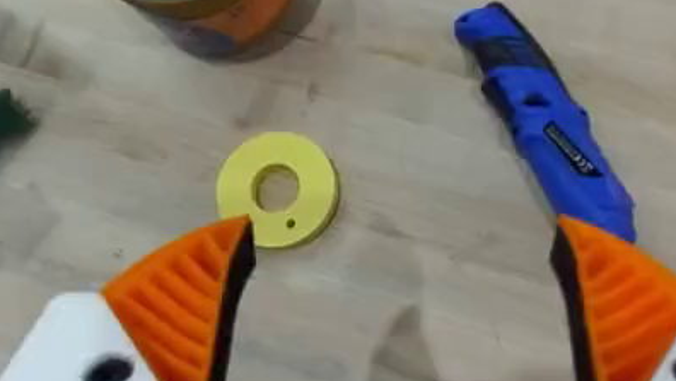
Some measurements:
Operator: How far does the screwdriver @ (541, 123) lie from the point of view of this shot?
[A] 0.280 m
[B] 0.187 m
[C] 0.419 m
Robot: C
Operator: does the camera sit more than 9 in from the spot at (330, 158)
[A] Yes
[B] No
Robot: A
